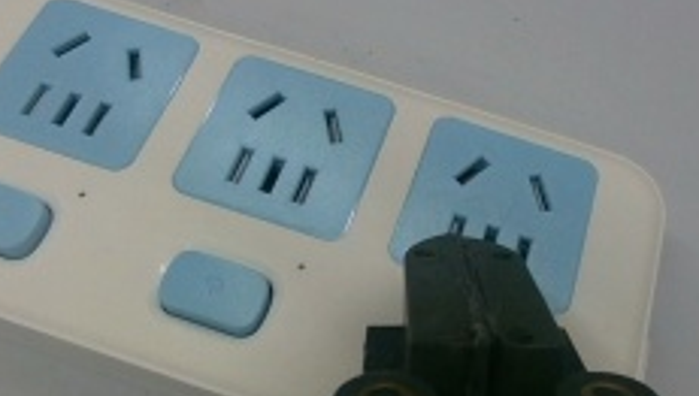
Input: Determine whether the surface at (361,80) or the surface at (301,273) is closer to the camera. Format: JSON
Output: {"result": "surface at (301,273)"}
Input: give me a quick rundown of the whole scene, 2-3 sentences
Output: A white power strip with light blue socket panels and blue buttons lies at an angle on a plain grey surface. Three socket panels are in view, with slanted slots above and a row of narrow slots below. A dark gripper-like part at the bottom right covers some of the rightmost panel.
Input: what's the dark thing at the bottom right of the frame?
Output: probably the robot's gripper
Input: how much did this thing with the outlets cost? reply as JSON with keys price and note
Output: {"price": null, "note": "can't tell the price from the photo"}
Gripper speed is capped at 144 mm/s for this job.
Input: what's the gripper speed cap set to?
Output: The gripper speed cap is 144 mm/s.
Input: Straight-line distance, the surface at (301,273) to the power strip at (216,198) in cm? Format: JSON
Output: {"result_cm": 2.2}
